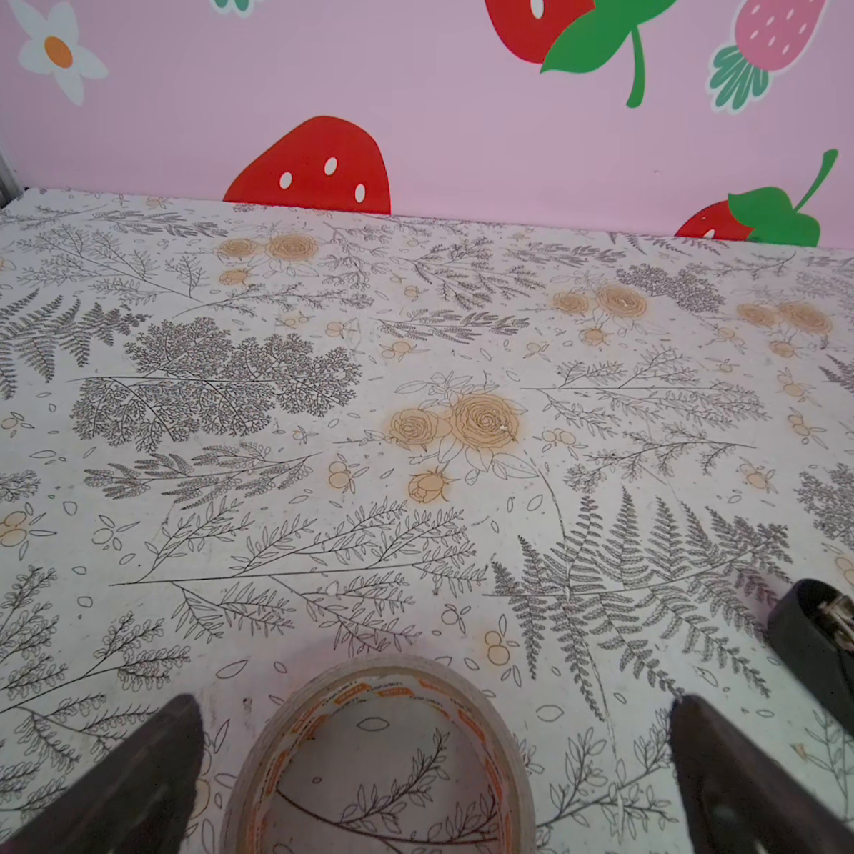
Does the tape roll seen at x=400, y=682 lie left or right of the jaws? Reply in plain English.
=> Measured against the claw, the tape roll seen at x=400, y=682 lies left.
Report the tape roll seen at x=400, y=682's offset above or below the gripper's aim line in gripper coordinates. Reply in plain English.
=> The up/down move of the end effector in its own frame that lines it up with the tape roll seen at x=400, y=682 is 60 mm down.
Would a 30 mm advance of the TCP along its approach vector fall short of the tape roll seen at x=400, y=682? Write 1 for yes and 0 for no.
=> 1
